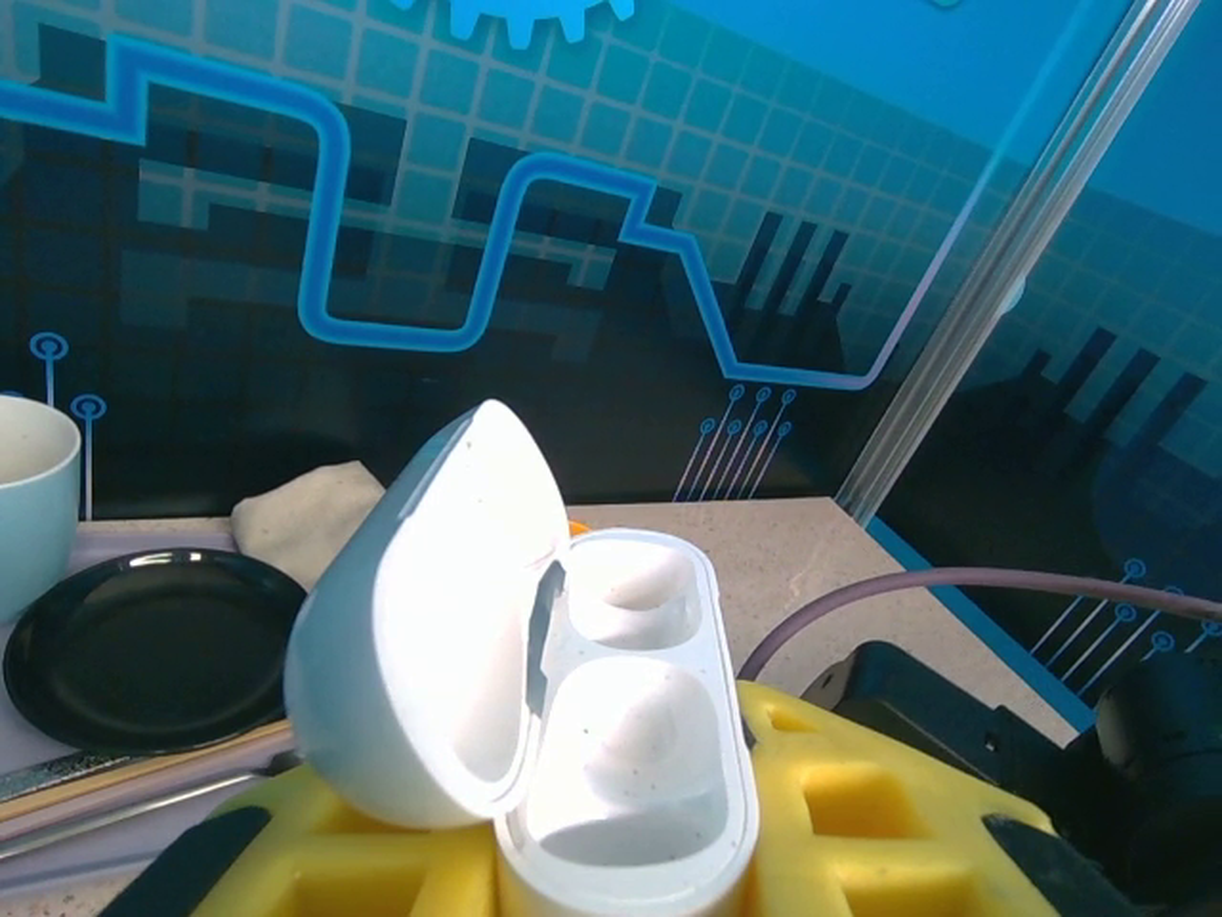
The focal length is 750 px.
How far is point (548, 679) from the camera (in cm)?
7.4
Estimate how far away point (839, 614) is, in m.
0.689
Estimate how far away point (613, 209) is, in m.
0.543
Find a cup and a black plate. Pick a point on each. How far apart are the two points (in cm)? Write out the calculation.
Cup: pixel (41, 438), depth ~ 39.4 cm
Black plate: pixel (149, 654), depth ~ 39.9 cm
Gap in the image plane ~ 12.9 cm
Depth gap = 39.9 - 39.4 = 0.5 cm
Total distance = sqrt(gap in the image plane**2 + depth gap**2) = sqrt(12.9**2 + 0.5**2) = 12.9 cm
